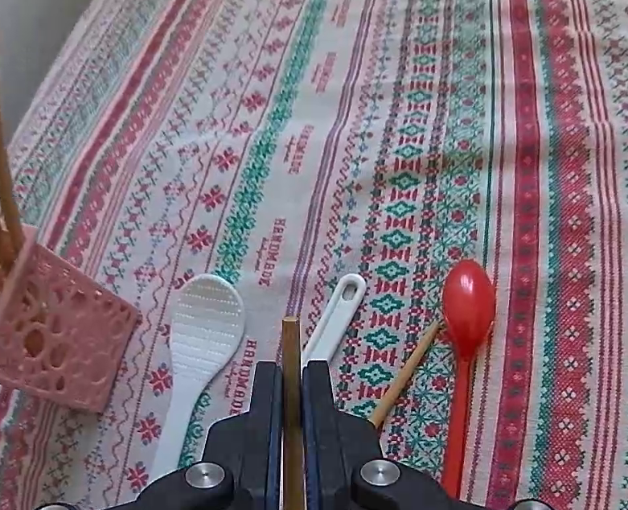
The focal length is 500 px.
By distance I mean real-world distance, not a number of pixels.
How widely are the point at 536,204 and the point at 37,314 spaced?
0.257 metres

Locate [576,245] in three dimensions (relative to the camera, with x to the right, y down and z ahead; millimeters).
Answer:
(136, -5, 229)

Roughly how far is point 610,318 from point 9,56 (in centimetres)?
69.7

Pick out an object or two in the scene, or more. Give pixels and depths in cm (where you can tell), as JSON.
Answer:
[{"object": "held chopstick", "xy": [294, 481]}, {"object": "white rice paddle", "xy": [199, 352], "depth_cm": 25.8}, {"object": "white-handled scoop", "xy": [336, 316], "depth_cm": 24.8}, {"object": "red spoon", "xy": [465, 344], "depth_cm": 21.9}]

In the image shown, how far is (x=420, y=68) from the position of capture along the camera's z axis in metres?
0.311

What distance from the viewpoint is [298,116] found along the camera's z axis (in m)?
0.317

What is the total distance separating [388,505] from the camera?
0.072 m

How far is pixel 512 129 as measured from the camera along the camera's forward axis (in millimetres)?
260

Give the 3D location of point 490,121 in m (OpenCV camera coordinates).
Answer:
(0.105, -0.078, 0.272)

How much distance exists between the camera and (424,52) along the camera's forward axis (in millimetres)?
315

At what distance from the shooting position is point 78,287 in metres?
0.230

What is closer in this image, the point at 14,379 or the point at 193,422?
the point at 14,379

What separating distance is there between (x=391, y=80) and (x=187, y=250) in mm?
172

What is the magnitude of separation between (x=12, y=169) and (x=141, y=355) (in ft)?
0.803

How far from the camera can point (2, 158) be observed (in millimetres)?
166

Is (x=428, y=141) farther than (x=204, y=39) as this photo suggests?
No

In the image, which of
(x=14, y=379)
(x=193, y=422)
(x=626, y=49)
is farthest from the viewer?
(x=626, y=49)

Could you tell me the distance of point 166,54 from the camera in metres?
0.395
